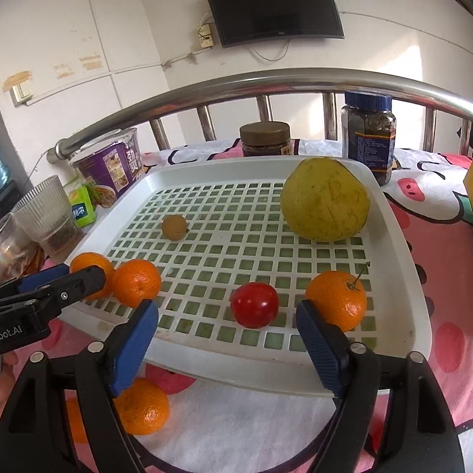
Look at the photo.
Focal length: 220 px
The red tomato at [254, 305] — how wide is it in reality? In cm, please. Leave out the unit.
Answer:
2.9
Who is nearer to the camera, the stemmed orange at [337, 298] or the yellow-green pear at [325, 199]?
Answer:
stemmed orange
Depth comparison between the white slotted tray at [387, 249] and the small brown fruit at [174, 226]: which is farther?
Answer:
small brown fruit
